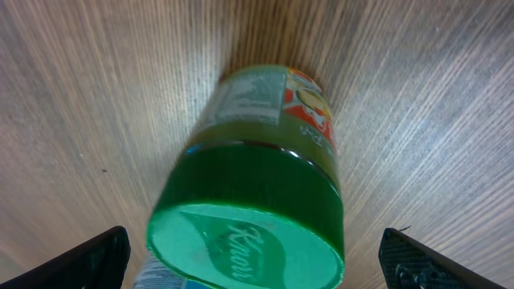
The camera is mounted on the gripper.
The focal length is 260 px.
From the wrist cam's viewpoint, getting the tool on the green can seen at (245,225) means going up.
